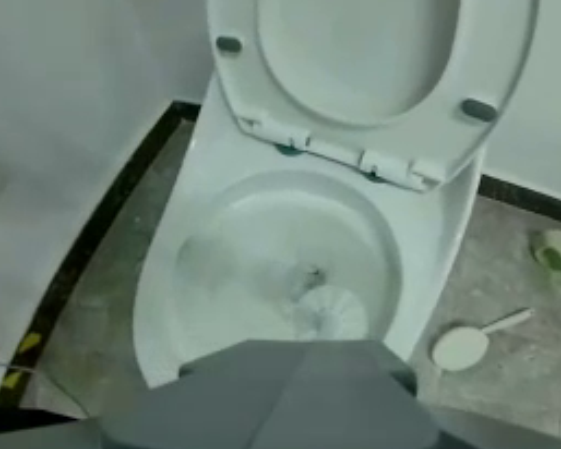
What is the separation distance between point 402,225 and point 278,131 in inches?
8.79

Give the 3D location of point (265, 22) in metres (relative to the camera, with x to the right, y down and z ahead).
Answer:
(-0.021, -0.245, 0.366)

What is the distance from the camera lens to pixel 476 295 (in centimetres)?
76.1

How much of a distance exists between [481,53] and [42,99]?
0.85 meters

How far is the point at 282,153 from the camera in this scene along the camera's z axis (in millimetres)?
504

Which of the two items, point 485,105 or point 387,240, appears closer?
point 485,105

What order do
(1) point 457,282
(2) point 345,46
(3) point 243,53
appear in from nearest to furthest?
(2) point 345,46, (3) point 243,53, (1) point 457,282

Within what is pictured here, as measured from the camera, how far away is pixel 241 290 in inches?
22.00

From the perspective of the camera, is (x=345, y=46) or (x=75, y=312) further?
(x=75, y=312)

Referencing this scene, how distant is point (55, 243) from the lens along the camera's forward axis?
2.587 ft

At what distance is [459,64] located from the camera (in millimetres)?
292

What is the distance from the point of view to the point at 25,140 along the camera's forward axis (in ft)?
2.11

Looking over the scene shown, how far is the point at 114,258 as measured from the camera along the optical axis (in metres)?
0.92

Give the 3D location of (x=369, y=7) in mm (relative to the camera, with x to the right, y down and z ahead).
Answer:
(97, -247, 326)

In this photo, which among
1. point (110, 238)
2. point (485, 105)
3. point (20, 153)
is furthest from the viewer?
point (110, 238)

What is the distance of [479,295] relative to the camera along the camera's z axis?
0.76 meters

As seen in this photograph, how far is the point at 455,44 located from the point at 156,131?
3.222ft

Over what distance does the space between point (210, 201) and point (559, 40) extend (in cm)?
70.7

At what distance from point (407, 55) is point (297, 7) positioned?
141 mm

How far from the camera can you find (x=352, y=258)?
0.54 meters

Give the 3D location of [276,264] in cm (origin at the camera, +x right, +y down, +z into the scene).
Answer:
(-0.9, 7.6, 61.8)

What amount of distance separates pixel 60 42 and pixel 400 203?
0.82m
